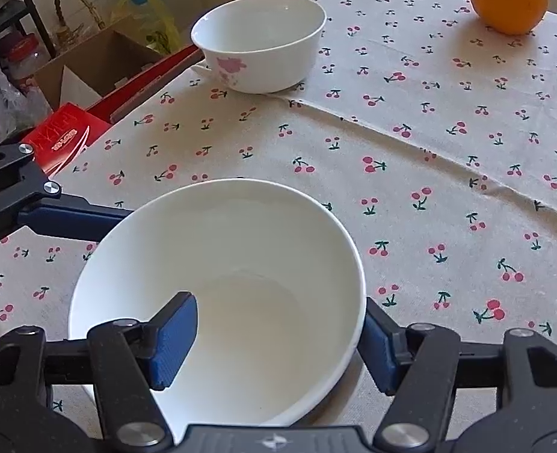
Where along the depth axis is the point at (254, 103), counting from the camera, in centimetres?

34.7 centimetres

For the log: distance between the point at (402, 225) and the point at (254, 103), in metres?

0.160 metres

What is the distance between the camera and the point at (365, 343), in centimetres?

12.5 centimetres

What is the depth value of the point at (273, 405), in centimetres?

14.5 centimetres

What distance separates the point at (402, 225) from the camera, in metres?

0.260 metres

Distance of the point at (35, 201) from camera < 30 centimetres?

yes

